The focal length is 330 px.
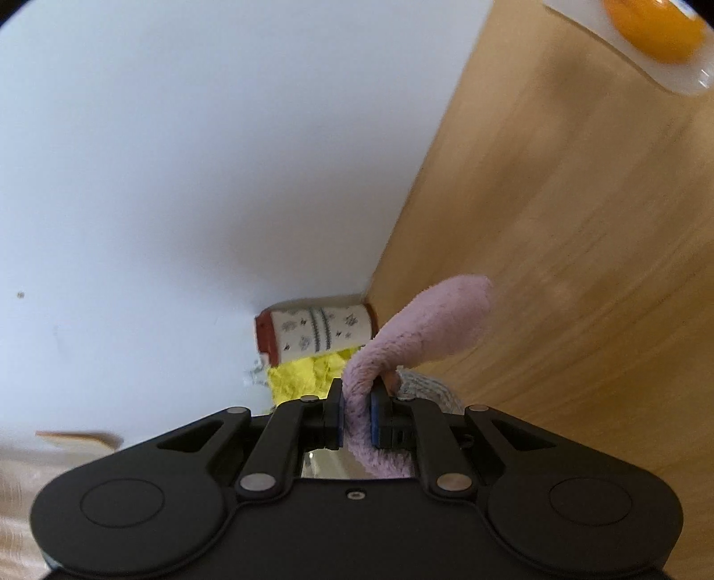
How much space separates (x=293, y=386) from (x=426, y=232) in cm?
34.6

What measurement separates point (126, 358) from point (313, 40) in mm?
568

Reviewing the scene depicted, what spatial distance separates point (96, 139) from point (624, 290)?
15.89 inches

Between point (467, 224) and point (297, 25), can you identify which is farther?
point (467, 224)

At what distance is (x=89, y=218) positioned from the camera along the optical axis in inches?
10.20

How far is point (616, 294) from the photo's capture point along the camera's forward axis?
0.487 feet

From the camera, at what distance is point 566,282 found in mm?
189

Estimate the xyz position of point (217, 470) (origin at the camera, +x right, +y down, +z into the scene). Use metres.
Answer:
(-0.028, 0.036, 0.062)

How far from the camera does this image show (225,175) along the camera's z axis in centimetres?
28.4

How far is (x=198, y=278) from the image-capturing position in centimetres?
39.7

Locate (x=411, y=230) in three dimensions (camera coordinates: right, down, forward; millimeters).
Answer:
(76, -92, 393)

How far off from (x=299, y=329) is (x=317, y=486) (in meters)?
0.412

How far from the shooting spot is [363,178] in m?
0.339

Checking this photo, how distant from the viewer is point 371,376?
11.5 cm

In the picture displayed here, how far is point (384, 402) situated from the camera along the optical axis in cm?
9.9

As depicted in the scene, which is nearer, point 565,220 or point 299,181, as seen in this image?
point 565,220

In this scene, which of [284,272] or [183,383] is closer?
[284,272]

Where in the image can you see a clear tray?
(687, 75)
